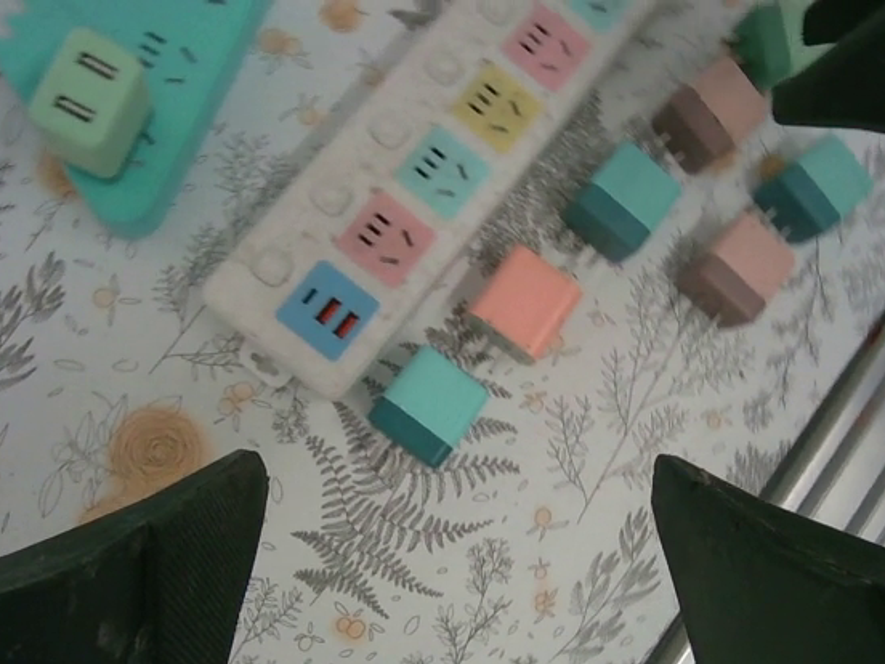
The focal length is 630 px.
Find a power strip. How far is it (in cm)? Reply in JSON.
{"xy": [377, 217], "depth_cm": 28.6}
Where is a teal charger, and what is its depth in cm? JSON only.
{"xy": [614, 212], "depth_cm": 30.8}
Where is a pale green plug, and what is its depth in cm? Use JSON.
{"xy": [92, 100], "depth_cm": 22.4}
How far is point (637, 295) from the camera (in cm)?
33.5
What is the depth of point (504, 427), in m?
0.319
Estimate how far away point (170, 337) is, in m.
0.297
